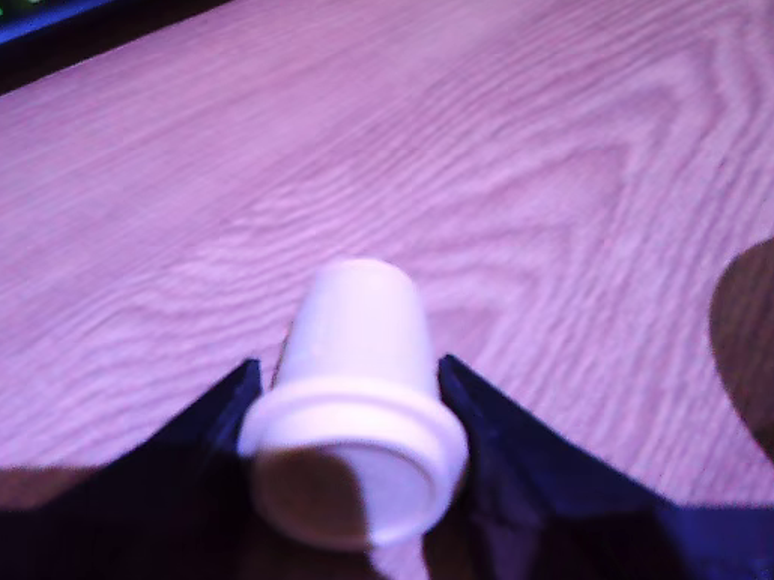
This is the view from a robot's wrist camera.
The width of the cream-white capsule is 3.2 cm.
Based on the photo, the length of the cream-white capsule is estimated at 4.5 cm.
The camera sees the cream-white capsule at a depth of 9.4 cm.
